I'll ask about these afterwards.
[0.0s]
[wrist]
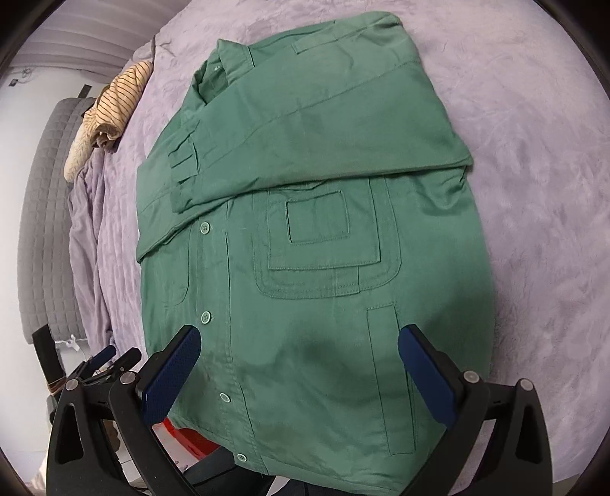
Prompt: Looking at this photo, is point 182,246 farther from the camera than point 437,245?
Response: Yes.

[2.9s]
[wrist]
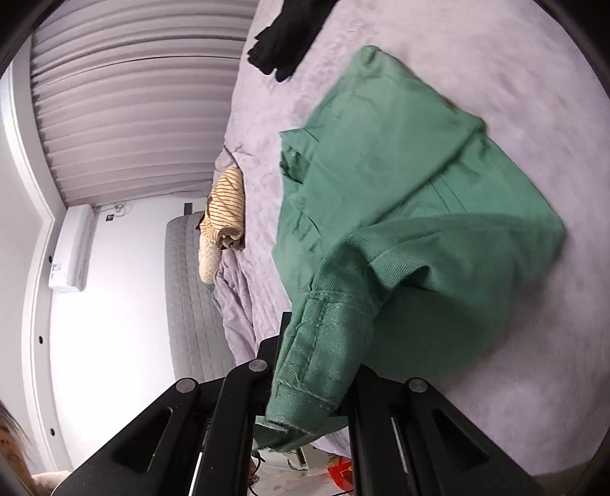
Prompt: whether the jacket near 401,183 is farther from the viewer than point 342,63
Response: No.

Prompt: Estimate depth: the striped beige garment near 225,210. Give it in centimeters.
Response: About 99.0 cm from the camera.

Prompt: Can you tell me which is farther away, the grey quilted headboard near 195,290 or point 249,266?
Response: That would be the grey quilted headboard near 195,290.

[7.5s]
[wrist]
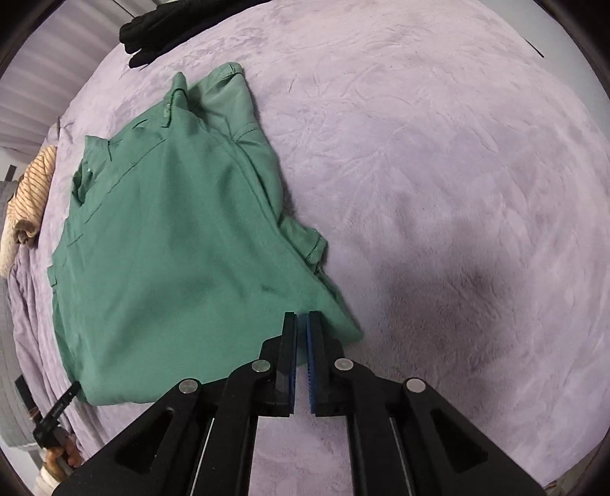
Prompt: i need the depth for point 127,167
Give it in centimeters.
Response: 17.6 cm from the camera.

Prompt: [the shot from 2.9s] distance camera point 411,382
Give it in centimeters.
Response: The camera is 6.6 cm from point 411,382.

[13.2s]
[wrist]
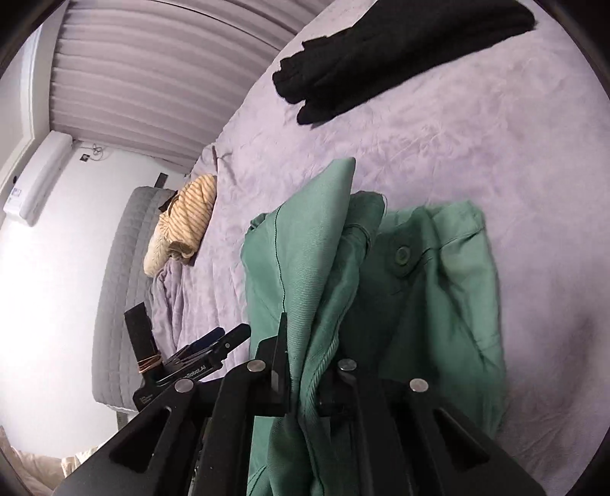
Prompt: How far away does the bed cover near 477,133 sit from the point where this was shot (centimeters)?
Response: Somewhere near 13.6 cm.

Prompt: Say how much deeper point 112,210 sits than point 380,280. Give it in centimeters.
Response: By about 121.8 cm.

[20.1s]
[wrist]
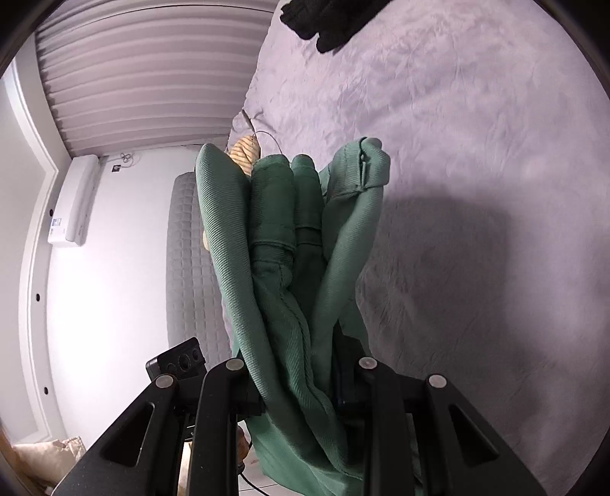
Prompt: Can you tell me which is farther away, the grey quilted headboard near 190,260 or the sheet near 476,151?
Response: The grey quilted headboard, I'd say.

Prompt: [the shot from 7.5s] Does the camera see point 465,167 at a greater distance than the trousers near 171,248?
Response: No.

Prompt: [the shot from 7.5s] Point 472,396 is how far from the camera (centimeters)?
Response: It's roughly 9.0 cm from the lens.

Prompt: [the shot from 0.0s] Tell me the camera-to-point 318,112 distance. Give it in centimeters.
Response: It's 18.8 cm away.

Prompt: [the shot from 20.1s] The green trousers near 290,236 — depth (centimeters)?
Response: The green trousers near 290,236 sits about 8.8 cm away.

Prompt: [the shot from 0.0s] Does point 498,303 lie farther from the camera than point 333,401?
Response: No.

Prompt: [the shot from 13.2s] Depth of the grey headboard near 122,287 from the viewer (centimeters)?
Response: It's about 116.2 cm away.

